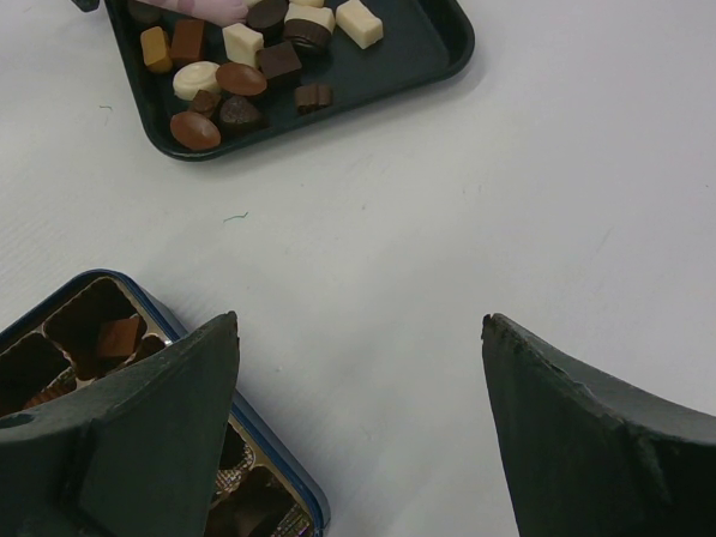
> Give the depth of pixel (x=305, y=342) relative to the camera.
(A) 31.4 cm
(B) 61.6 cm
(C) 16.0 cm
(A) 31.4 cm
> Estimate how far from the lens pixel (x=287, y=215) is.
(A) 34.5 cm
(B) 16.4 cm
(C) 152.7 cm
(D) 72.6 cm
(A) 34.5 cm
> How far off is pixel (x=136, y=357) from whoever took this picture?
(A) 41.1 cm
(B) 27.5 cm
(B) 27.5 cm
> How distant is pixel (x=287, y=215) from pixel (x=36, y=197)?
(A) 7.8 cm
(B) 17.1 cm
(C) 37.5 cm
(B) 17.1 cm
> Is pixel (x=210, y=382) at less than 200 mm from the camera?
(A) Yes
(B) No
(A) Yes
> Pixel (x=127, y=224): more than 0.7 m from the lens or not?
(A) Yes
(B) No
(B) No
